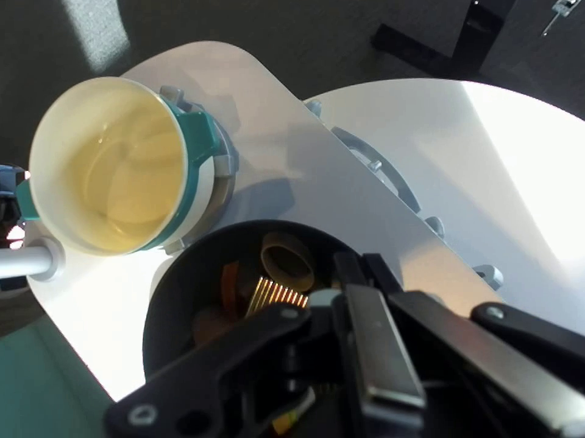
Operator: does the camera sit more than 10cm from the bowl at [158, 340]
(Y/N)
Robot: Y
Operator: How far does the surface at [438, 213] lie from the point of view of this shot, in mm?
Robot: about 768mm
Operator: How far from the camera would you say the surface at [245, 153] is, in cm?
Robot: about 36.7cm
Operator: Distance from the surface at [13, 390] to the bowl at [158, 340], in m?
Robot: about 1.209m
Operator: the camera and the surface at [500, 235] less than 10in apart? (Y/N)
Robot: N
